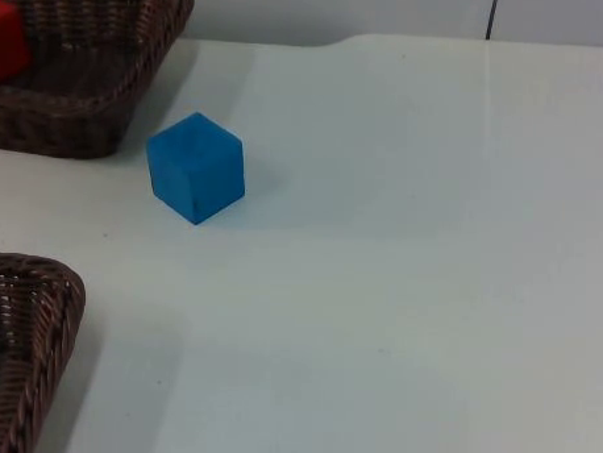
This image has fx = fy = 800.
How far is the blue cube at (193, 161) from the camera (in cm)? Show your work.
Physical size ≈ 6.5 cm
Opposite edges: (172, 126), (222, 207)
Size in the image = √((222 - 172)² + (207 - 126)²) = 95 px
Distance from the camera = focal length × physical size / size in the image = 800 × 6.5 / 95 = 54.7 cm
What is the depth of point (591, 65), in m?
0.698
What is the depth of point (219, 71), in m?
0.703
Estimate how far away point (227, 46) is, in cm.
72.8
